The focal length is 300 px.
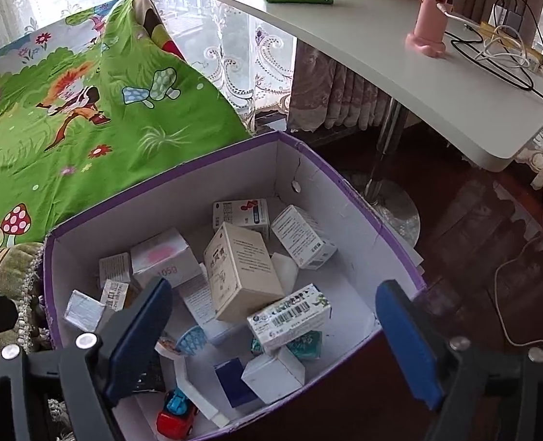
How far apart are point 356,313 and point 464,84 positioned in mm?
310

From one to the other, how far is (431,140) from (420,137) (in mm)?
66

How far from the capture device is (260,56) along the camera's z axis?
0.910 meters

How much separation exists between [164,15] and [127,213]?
0.635m

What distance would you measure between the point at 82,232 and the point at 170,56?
0.270m

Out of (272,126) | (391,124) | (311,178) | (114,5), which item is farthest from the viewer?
(272,126)

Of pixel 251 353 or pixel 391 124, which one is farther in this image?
pixel 391 124

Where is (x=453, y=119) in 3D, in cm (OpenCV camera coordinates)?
(16.9, -9.1, 22.9)

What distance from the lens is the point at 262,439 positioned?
66.8 cm

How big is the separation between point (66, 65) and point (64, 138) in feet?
0.908

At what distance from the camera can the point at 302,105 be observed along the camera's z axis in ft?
3.420

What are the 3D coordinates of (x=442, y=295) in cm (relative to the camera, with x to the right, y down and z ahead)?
(61.0, 28.0, 92.4)

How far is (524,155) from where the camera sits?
3.274 ft

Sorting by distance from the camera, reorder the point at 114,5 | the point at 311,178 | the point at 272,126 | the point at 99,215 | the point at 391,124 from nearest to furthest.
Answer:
the point at 99,215 → the point at 311,178 → the point at 114,5 → the point at 391,124 → the point at 272,126

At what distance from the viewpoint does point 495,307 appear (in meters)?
0.855

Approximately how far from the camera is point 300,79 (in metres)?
0.948

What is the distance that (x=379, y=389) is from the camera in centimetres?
74.0

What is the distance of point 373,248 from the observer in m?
0.287

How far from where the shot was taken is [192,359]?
289 millimetres

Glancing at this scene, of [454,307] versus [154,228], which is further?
[454,307]

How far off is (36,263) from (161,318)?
23.5 centimetres

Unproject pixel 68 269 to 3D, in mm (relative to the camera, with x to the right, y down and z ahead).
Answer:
(-224, 58, 272)

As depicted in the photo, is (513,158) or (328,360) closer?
(513,158)
